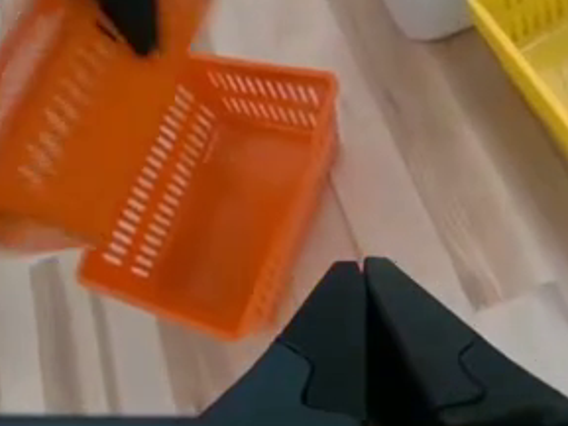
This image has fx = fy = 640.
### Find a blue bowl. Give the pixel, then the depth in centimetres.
I can't tell, because I don't see any blue bowl.

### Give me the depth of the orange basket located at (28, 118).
Around 22.7 cm

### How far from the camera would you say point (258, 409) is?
Around 6.1 cm

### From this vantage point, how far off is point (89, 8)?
Around 23.5 cm

